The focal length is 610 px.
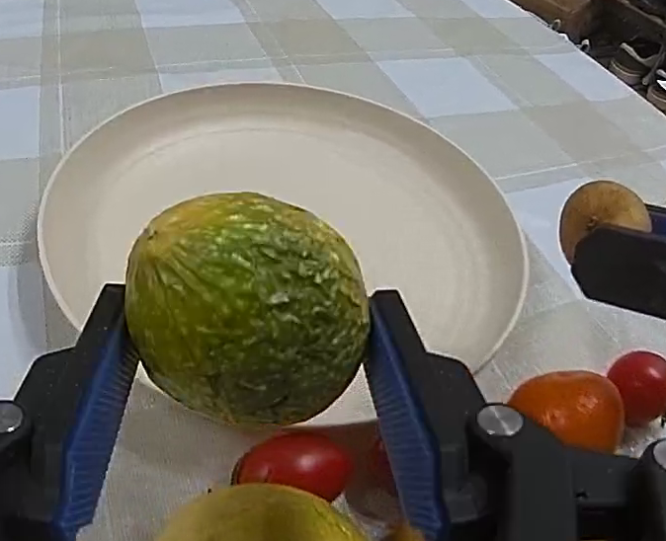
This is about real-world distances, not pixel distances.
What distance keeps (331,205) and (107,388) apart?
10.49 inches

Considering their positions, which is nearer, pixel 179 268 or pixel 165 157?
pixel 179 268

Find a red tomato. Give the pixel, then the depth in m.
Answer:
(296, 464), 0.220 m

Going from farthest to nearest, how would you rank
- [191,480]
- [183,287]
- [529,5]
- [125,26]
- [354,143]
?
[529,5] > [125,26] > [354,143] > [191,480] > [183,287]

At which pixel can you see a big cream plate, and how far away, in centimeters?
(168, 156), 36.2 centimeters

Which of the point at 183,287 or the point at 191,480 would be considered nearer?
the point at 183,287

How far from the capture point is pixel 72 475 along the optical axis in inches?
3.03

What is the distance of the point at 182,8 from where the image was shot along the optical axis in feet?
1.81

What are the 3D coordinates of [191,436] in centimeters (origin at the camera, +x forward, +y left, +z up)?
(25.0, 5.8, -7.3)

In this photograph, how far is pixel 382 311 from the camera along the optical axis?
0.12 m

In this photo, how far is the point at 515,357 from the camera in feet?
1.02

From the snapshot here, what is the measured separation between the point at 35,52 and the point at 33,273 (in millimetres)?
263

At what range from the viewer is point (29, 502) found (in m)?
0.07

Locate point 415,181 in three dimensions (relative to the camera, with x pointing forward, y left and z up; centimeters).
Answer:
(37.4, -5.2, 5.5)

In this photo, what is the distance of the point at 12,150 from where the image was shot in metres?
0.35

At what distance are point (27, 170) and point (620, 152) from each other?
465 mm

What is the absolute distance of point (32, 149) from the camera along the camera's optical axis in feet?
1.19

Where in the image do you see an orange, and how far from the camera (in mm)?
[568,410], 236 mm

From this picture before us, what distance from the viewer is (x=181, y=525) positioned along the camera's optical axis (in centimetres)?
17.3

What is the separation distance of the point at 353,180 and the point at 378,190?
0.058 feet
